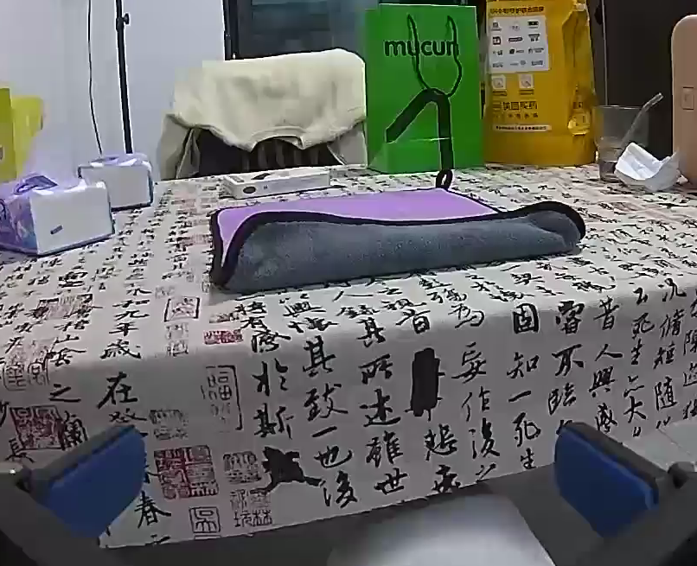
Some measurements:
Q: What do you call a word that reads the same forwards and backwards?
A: It is called a palindrome.
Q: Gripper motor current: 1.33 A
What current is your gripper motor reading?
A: It reads 1.33 A.
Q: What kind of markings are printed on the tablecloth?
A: It is printed with black Chinese calligraphy and red seal-style stamps.
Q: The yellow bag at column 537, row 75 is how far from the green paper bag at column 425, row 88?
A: 0.19 meters
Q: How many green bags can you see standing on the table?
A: There is one green bag.
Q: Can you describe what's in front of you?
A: I'm facing a table covered with a printed cloth, with a folded purple and grey cloth lying on it. Behind that are a green bag, a yellow package and a glass, and there are packs that look like tissues on the left. A chair with a pale garment draped over it stands behind the table.
